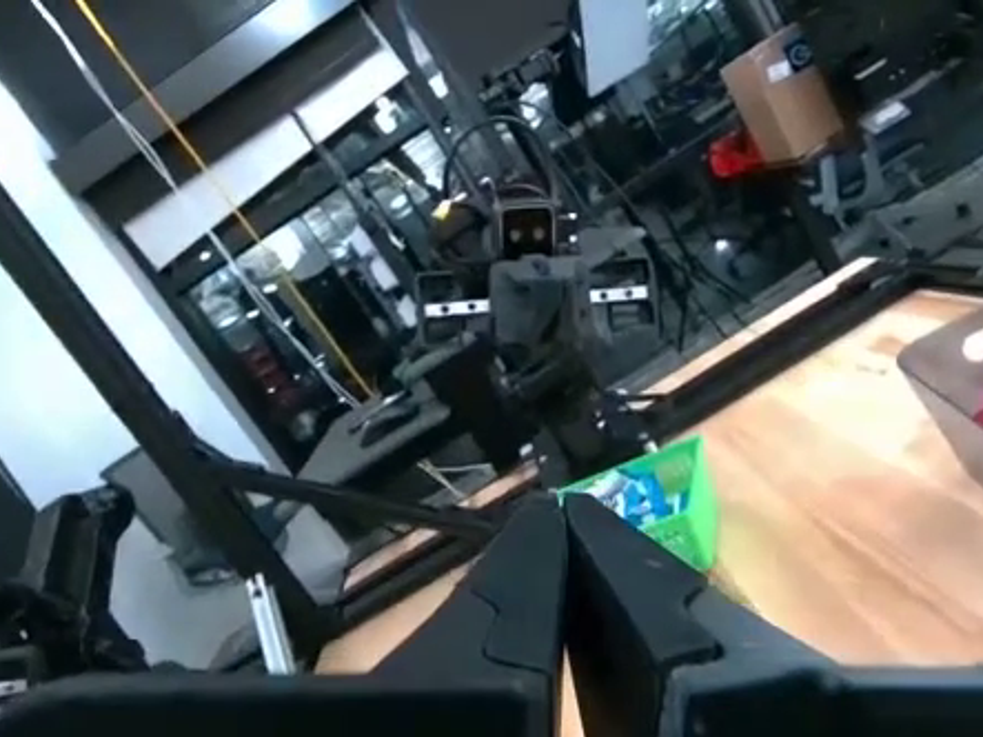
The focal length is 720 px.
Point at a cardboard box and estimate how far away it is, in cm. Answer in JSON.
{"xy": [775, 81], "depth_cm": 221.5}
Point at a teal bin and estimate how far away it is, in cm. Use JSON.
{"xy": [686, 531], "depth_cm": 49.3}
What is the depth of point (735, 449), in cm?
64.0
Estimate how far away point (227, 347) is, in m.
3.83
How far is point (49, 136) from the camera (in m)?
3.44
